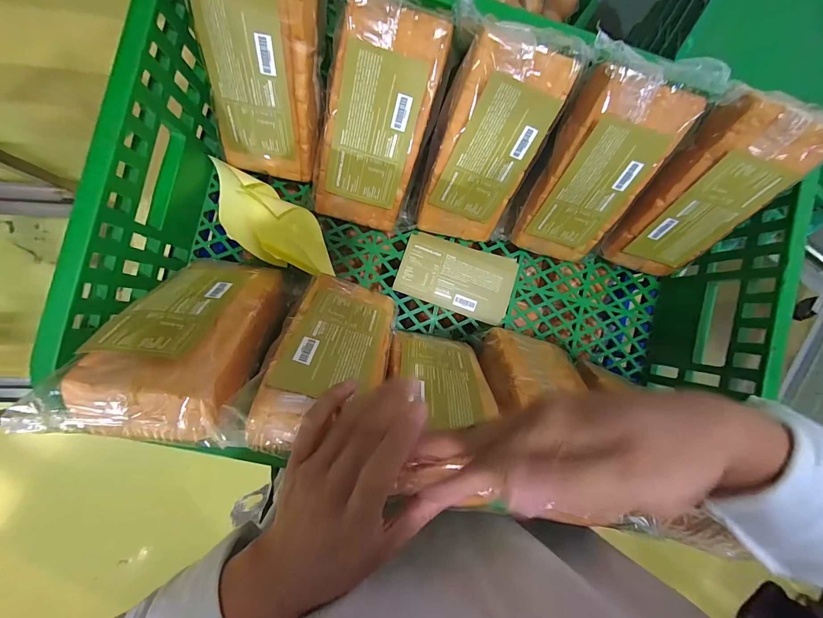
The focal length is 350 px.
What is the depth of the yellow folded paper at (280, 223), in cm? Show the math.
Endpoints: (210, 157), (334, 274)
True size ~ 19.3 cm
Size in pixels = sqrt((334 - 210)**2 + (274 - 157)**2) = 170 px
Distance from the camera = focal length * true size / size in pixels = 350 * 19.3 / 170 = 39.7 cm
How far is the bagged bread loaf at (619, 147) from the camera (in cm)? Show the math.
Endpoints: (662, 59), (571, 261)
True size ~ 22.3 cm
Size in pixels = sqrt((662 - 571)**2 + (261 - 59)**2) = 222 px
Distance from the camera = focal length * true size / size in pixels = 350 * 22.3 / 222 = 35.2 cm
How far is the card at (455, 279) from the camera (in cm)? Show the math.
Endpoints: (401, 259), (511, 295)
True size ~ 14.2 cm
Size in pixels = sqrt((511 - 401)**2 + (295 - 259)**2) = 116 px
Distance from the camera = focal length * true size / size in pixels = 350 * 14.2 / 116 = 42.8 cm
